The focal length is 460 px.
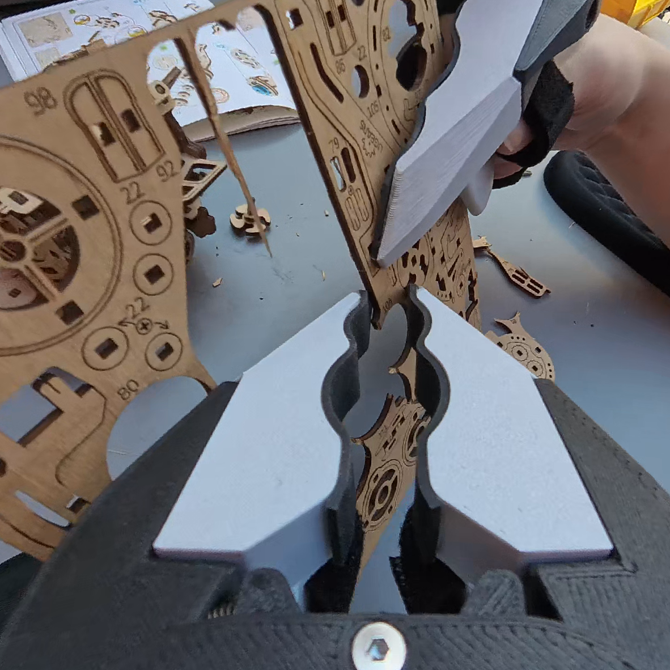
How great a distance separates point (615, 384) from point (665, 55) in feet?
0.58

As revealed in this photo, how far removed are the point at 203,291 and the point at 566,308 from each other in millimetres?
215

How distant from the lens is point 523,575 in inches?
2.35

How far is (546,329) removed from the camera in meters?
0.26

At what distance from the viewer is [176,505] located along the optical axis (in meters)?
0.07

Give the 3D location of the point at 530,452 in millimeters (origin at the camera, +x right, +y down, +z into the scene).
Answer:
(34, 20, 75)

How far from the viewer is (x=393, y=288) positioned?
144mm

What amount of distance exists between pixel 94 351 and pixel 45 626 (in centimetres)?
4.3

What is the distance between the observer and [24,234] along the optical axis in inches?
3.04

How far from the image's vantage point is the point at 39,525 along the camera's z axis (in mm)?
86

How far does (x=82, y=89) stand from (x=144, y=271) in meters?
0.03

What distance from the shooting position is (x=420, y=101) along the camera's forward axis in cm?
13.6

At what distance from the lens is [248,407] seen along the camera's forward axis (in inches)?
3.62

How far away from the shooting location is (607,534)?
0.201 feet

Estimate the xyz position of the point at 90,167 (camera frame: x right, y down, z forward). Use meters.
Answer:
(-0.038, -0.027, 0.079)

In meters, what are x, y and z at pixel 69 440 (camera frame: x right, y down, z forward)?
(-0.046, 0.019, 0.087)
